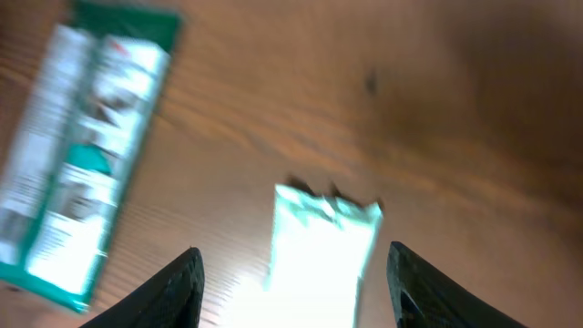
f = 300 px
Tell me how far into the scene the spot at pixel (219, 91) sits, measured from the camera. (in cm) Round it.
I'd say 28 cm.
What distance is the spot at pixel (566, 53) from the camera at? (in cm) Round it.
Depth: 23 cm.
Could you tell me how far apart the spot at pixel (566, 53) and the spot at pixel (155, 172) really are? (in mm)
Around 361 mm.
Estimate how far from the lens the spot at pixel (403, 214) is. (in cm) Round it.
Estimated at 24 cm.
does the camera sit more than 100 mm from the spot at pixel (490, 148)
yes
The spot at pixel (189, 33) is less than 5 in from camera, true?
no
